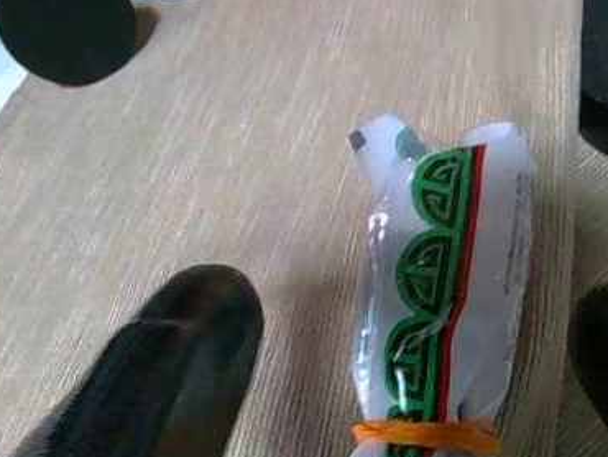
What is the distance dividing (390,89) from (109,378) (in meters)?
0.14

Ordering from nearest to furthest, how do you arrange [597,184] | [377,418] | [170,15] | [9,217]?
[377,418], [597,184], [9,217], [170,15]

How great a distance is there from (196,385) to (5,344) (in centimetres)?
13.9

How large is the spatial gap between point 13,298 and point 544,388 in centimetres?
15.8

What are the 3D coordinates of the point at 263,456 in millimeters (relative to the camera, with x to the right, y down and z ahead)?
(-8, 45, 130)

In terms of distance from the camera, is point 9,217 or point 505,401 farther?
point 9,217

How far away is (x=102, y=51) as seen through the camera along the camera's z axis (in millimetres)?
274

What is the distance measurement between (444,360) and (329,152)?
3.91 inches

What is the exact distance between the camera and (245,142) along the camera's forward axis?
20.9 cm

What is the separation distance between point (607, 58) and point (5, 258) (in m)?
0.19

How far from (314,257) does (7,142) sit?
0.538ft

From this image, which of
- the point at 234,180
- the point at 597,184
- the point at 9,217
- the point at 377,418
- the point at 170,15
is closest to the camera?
the point at 377,418

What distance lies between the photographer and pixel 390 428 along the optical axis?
9.5 cm

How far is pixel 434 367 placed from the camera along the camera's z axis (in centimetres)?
9.7

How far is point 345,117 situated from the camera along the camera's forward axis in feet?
0.64

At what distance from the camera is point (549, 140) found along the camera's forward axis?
14.6 cm

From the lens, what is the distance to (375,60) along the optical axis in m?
0.21

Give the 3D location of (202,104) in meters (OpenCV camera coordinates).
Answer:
(-0.035, -0.043, 0.234)

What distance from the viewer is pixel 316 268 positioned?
0.16 metres

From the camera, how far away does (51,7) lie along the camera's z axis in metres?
0.26

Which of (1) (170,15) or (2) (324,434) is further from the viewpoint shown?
(1) (170,15)

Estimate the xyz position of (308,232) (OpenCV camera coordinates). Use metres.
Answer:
(0.001, 0.001, 0.169)

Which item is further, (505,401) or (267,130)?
(267,130)
